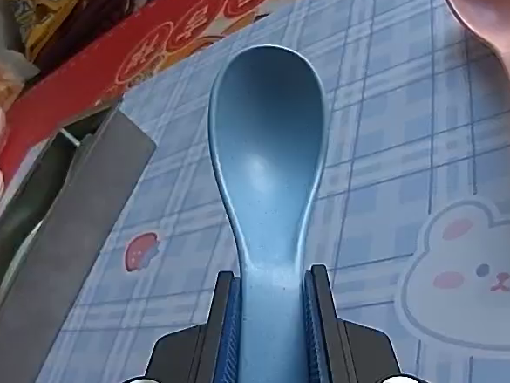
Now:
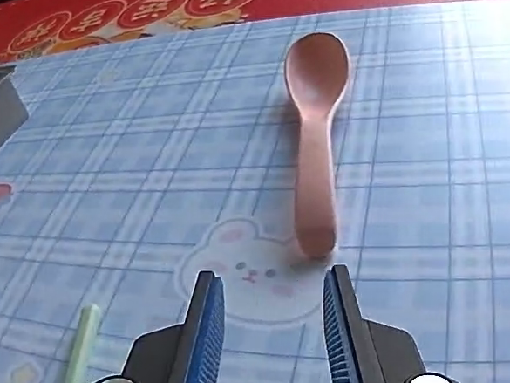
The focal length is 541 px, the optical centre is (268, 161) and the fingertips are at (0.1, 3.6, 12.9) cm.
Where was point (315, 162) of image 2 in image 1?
out of view
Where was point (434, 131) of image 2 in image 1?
out of view
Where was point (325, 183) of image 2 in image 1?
out of view
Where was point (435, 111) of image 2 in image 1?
out of view
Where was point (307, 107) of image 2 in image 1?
[495, 33]
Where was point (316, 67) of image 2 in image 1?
out of view
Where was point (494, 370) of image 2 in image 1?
out of view
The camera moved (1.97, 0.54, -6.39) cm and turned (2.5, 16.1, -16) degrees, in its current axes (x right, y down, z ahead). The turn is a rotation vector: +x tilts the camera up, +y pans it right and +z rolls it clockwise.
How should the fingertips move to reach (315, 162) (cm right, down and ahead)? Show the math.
In image 1: out of view, so can't triangulate
Depth by eye ≈ 22.5 cm
Right of the camera = (x - centre x) * depth / focal length = (315 - 268) * 22.5 / 541 = 2.0 cm
Down from the camera = (y - centre y) * depth / focal length = (162 - 161) * 22.5 / 541 = 0.0 cm
Offset = (right, down, depth) - fingertips = (2.0, 0.0, 22.5) - (0.1, 3.6, 12.9) = (1.9, -3.6, 9.6) cm
Between the fingers? no
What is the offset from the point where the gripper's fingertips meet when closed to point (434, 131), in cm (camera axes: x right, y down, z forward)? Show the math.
In image 1: out of view, so can't triangulate
Depth by eye ≈ 25.0 cm
Right of the camera ≈ 7.9 cm
Down from the camera ≈ -1.5 cm
Offset = (right, down, depth) - fingertips = (7.9, -1.5, 25.0) - (0.1, 3.6, 12.9) = (7.8, -5.1, 12.1) cm
Between the fingers? no
